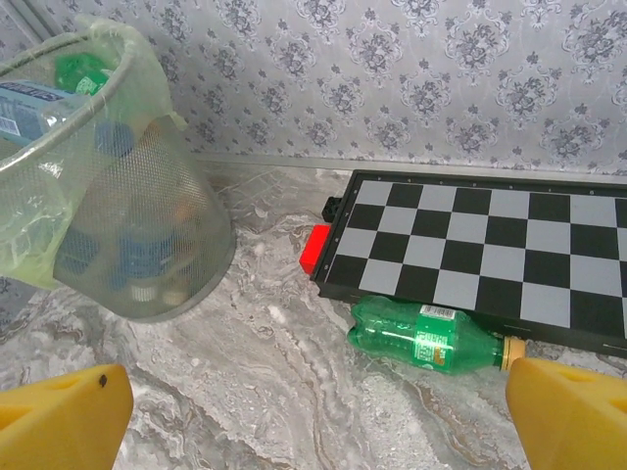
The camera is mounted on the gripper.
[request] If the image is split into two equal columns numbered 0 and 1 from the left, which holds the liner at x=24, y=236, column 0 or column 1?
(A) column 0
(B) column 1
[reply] A
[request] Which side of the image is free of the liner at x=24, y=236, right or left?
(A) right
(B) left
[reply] A
